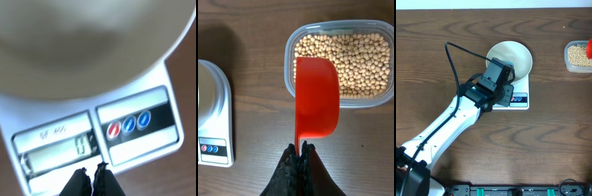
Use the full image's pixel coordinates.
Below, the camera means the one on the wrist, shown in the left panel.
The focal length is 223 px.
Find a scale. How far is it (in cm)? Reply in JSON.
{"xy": [78, 111], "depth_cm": 18.8}
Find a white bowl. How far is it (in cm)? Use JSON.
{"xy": [44, 42], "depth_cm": 17.4}
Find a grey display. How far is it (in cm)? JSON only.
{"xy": [55, 160], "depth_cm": 18.7}
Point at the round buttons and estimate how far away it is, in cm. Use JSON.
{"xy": [128, 124], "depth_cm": 19.5}
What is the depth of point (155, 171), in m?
0.214
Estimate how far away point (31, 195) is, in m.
0.185
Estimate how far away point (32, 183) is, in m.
0.185
